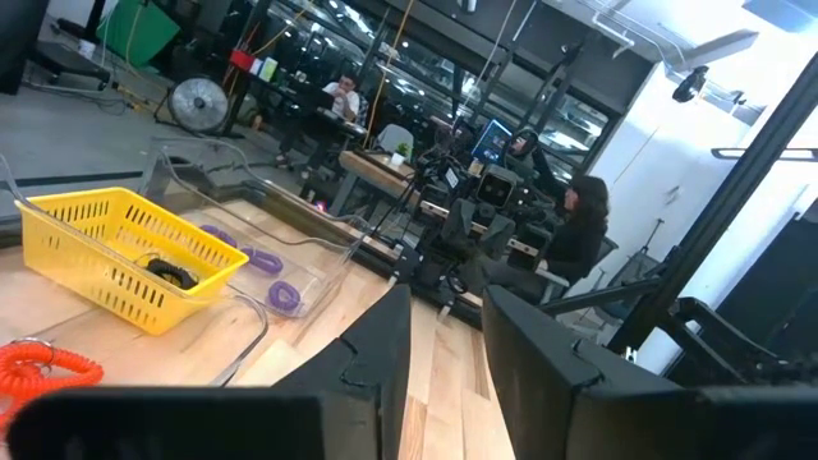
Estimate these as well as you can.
How much more forward travel do the fingers need to be level with the red spring keychain @ x=30, y=355? Answer in inches. 4.5 in
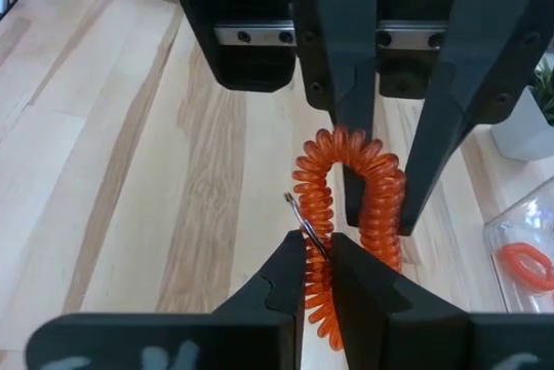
How much more forward travel do the fingers need to be level with the orange-red coil @ x=538, y=281? Answer in inches. 7.2 in
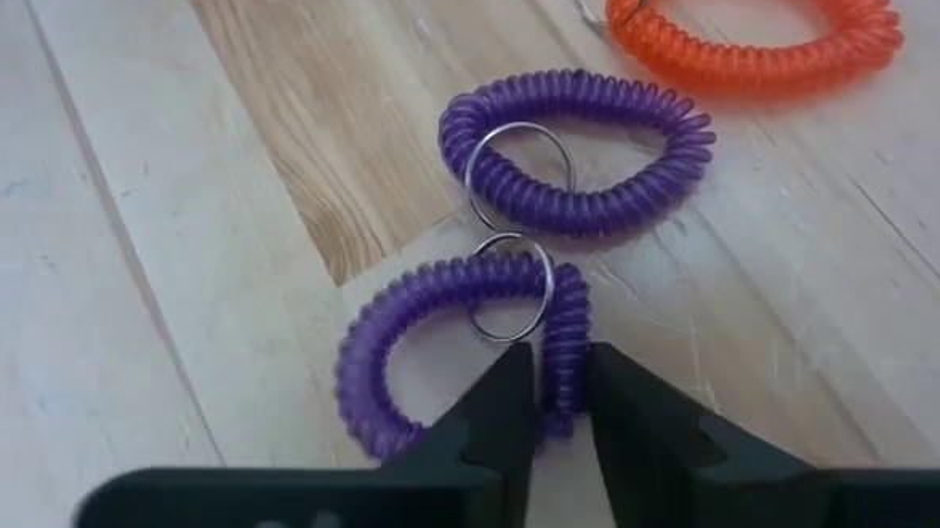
How much more forward travel do the fingers need to be level with the purple keychain @ x=553, y=93? Answer in inches. 1.0 in
